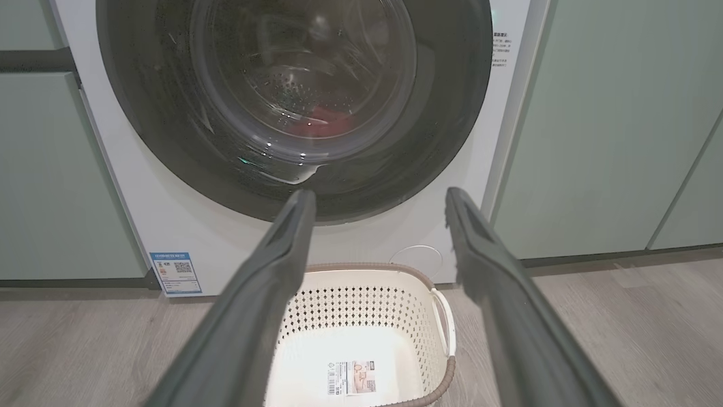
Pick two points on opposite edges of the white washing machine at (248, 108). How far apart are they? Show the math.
True size: about 59.1 cm
Edges: (89, 108), (503, 108)
Size in pixels = 503 - 89 = 414 px
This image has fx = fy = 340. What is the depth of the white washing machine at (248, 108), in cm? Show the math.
Depth = focal length * true size / size in pixels = 340 * 59.1 / 414 = 48.5 cm
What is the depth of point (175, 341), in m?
0.61
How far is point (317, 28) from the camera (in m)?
0.46
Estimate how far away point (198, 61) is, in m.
0.45
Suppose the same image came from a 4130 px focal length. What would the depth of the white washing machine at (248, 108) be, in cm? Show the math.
Depth = focal length * true size / size in pixels = 4130 * 59.1 / 414 = 589.6 cm
